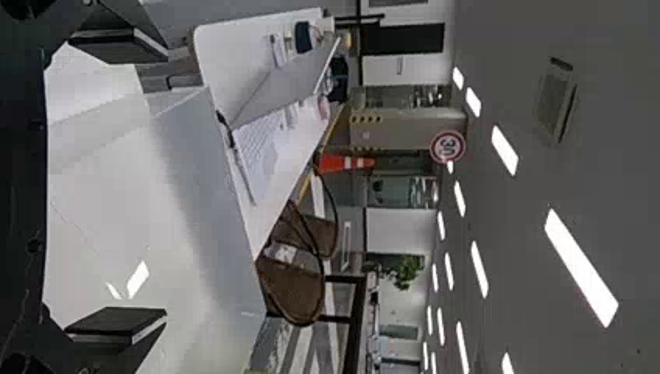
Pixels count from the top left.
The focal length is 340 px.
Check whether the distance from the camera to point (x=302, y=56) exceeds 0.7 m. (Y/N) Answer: Y.
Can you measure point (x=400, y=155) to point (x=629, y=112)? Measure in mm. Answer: ~7983 mm.
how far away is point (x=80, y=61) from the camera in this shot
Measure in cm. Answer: ~29.6 cm.
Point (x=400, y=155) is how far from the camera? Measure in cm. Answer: ~1036.1 cm.
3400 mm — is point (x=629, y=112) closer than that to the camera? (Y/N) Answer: Y.
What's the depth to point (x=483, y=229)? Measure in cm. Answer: ~592.0 cm.
